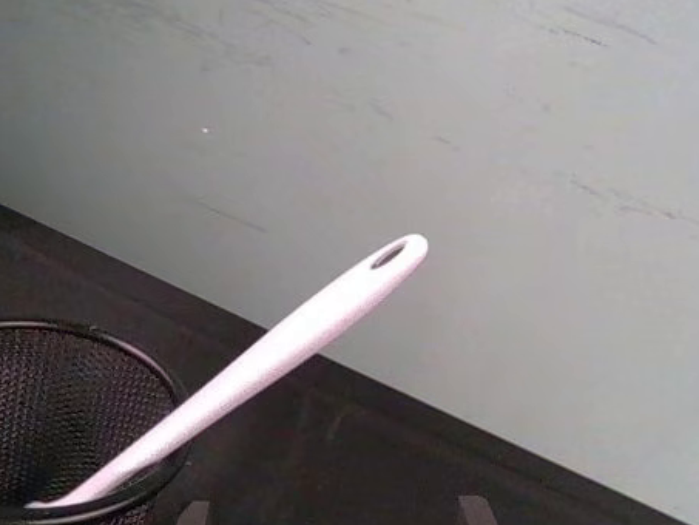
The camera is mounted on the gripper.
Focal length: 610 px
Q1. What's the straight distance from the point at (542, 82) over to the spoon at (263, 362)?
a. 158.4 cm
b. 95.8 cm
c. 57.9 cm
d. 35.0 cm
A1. c. 57.9 cm

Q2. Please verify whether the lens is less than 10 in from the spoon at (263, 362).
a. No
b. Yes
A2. b. Yes

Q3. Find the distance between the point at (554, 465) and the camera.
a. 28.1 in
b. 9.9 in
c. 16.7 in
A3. c. 16.7 in

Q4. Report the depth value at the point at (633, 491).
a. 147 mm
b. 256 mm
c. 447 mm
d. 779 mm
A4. d. 779 mm

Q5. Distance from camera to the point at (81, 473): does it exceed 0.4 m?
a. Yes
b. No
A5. b. No

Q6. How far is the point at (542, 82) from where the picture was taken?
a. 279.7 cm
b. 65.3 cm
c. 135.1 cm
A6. b. 65.3 cm

